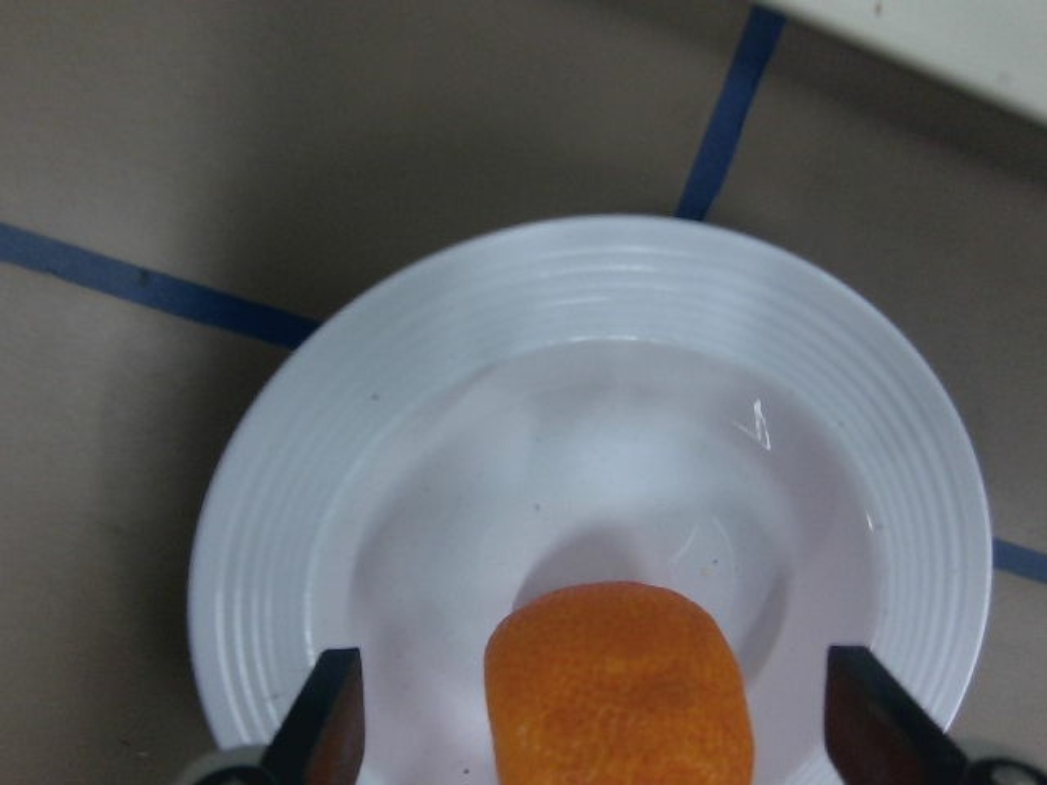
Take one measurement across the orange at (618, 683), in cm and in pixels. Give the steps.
Physical size ≈ 6.5 cm
Edges: (486, 683), (743, 683)
Apparent size = 743 - 486 = 257 px
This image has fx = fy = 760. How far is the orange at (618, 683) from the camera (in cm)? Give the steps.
Distance from the camera = focal length · physical size / apparent size = 760 · 6.5 / 257 = 19.2 cm
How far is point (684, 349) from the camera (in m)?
0.203
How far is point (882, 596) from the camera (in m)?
0.227
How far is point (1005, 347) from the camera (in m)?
0.239
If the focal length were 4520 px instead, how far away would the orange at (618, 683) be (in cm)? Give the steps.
Distance from the camera = focal length · physical size / apparent size = 4520 · 6.5 / 257 = 114.3 cm
